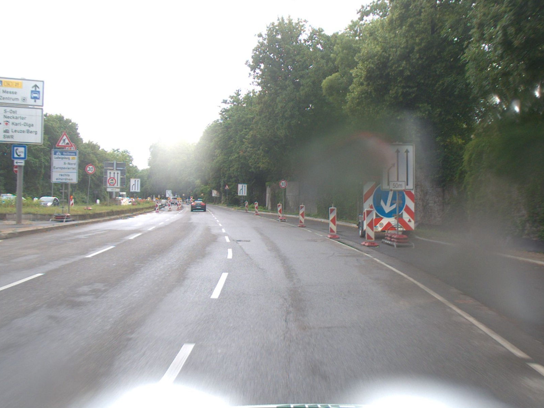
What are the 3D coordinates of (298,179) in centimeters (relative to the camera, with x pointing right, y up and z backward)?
(323, 284, -6651)

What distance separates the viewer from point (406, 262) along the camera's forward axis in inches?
540

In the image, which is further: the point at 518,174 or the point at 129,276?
the point at 518,174

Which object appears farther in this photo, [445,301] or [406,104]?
[406,104]

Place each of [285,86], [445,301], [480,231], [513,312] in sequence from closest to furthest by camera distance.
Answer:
[513,312], [445,301], [480,231], [285,86]

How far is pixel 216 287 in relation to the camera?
9381 mm

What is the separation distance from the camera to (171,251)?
15869 mm

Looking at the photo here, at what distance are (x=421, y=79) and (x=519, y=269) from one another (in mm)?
18083

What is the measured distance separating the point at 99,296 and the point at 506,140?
56.5 ft

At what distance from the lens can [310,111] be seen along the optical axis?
5444 cm

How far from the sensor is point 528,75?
15789 mm

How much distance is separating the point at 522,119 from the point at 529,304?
1774 centimetres

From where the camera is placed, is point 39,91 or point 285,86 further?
point 285,86

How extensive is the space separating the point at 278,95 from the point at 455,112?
31.9 meters

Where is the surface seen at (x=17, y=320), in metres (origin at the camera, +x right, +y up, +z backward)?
(-3.10, -1.35, -6.81)

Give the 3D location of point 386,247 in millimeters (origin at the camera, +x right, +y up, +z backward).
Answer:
(3831, -1387, -18202)

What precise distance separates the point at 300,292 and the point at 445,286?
2778 millimetres

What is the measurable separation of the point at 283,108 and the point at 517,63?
135 feet

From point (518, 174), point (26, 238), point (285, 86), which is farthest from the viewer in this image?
point (285, 86)

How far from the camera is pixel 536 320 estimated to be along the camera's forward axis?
6911 millimetres

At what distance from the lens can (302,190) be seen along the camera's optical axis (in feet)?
202

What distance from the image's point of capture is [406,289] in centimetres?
946

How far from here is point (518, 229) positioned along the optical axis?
67.3ft
